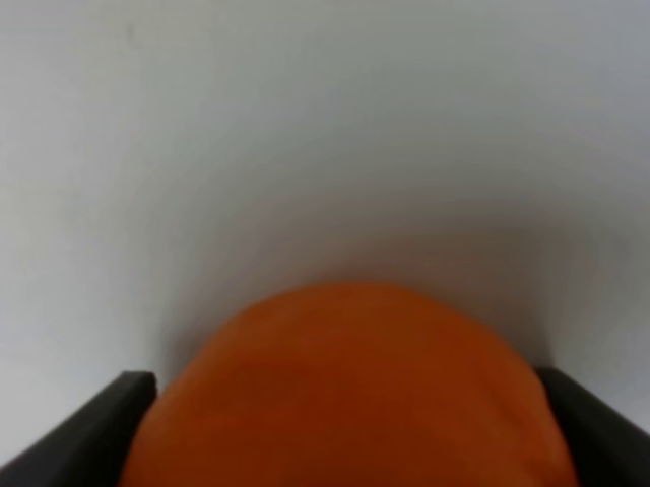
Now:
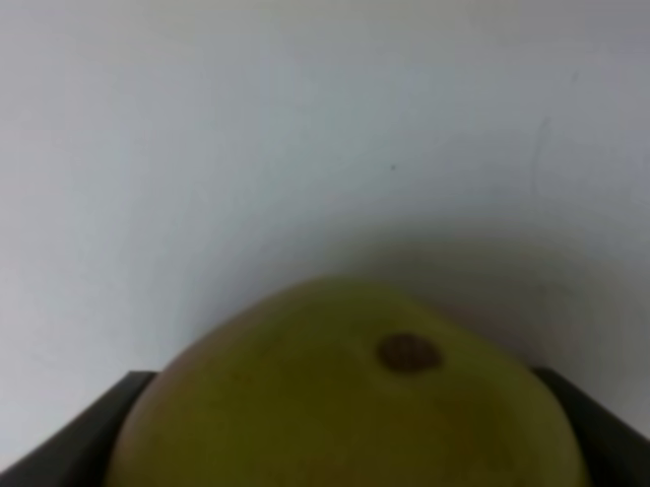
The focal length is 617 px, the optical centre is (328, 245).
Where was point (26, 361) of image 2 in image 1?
out of view
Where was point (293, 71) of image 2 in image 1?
out of view
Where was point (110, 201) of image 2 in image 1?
out of view
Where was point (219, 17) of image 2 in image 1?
out of view
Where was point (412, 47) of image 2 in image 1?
out of view
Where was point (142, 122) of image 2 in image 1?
out of view
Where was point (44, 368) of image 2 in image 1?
out of view
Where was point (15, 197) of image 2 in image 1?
out of view
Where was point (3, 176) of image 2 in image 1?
out of view
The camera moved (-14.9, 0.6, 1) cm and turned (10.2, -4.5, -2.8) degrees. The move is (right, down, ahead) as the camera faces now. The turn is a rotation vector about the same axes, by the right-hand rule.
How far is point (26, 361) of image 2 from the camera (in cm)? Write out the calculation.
In image 1: out of view, so can't triangulate
Depth: about 14.5 cm
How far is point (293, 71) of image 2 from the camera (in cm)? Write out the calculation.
In image 1: out of view, so can't triangulate
Depth: about 12.2 cm
